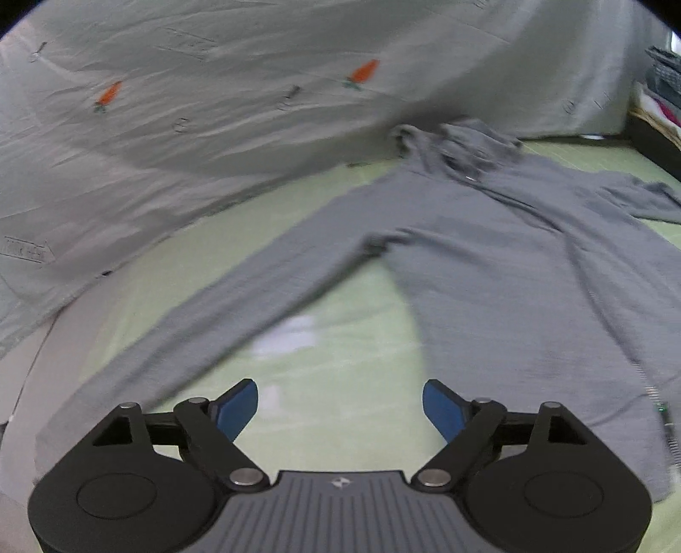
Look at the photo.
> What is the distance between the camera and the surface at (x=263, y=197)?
21.4 in
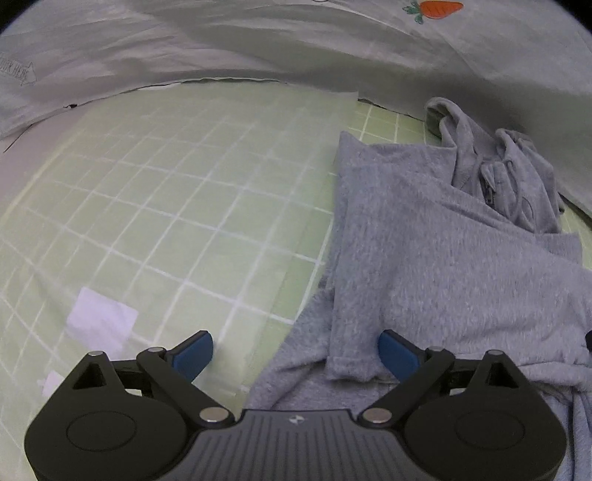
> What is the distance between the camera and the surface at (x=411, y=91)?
11.6 in
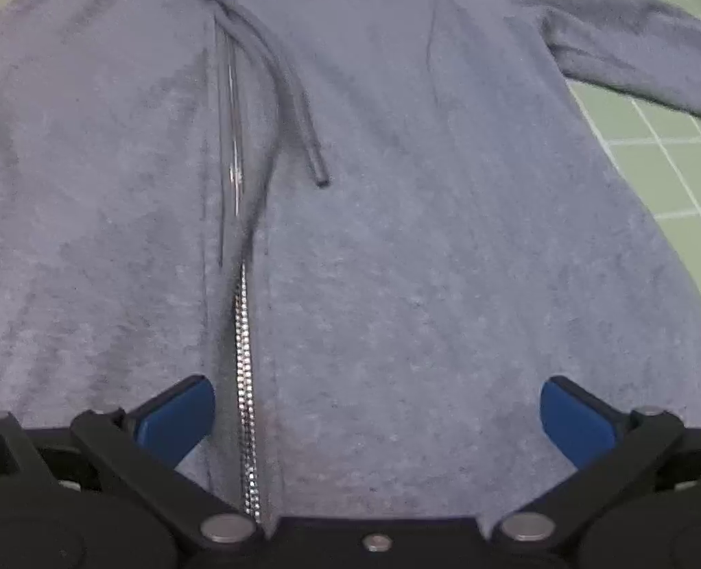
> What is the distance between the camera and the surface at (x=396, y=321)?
6.7 in
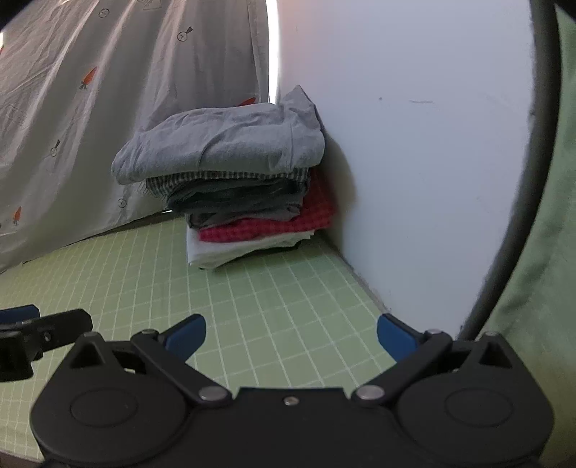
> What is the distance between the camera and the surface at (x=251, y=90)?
23.1 in
